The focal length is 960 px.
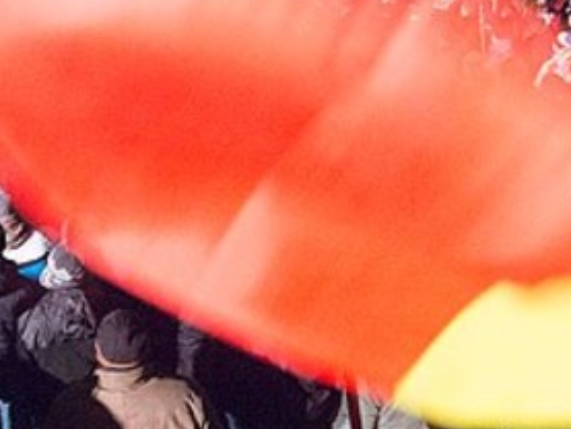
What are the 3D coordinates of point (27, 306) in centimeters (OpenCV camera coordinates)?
(-123, 44, 463)

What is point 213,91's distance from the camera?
6446 millimetres

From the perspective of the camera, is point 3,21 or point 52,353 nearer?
point 52,353

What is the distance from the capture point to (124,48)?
570cm

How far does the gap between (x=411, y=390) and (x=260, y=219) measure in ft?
6.43

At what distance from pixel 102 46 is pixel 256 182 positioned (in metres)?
1.26

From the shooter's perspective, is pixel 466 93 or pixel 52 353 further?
pixel 466 93

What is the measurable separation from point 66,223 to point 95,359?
1912 mm

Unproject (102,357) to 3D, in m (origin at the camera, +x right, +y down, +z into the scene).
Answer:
(-0.65, 0.51, 3.45)

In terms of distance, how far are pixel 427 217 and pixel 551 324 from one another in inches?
43.1

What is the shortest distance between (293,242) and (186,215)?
2.33 ft

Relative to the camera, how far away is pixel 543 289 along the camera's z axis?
5437 millimetres

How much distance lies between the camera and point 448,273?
5390 millimetres

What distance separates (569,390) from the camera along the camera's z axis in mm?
4577

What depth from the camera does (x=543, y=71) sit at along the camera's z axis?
977 cm

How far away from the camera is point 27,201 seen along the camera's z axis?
575cm

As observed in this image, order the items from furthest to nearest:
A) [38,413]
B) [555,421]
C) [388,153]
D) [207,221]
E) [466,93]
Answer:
1. [466,93]
2. [388,153]
3. [207,221]
4. [38,413]
5. [555,421]

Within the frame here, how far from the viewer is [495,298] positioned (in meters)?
5.33

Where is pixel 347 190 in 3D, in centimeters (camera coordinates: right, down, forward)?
(39, -15, 599)

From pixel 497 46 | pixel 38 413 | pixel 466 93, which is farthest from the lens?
pixel 497 46

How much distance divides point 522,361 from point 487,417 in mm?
526

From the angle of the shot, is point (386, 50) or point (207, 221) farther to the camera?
point (386, 50)

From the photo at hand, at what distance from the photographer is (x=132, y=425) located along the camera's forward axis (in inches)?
138
